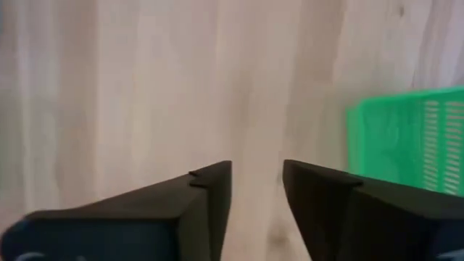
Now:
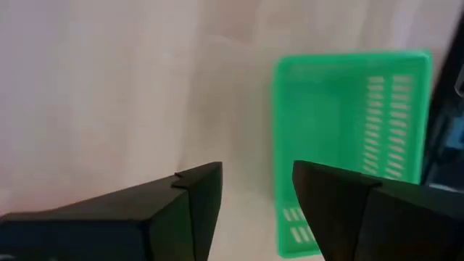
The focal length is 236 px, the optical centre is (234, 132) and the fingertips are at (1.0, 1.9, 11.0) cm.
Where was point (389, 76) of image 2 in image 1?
[442, 102]
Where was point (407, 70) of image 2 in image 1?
[457, 98]
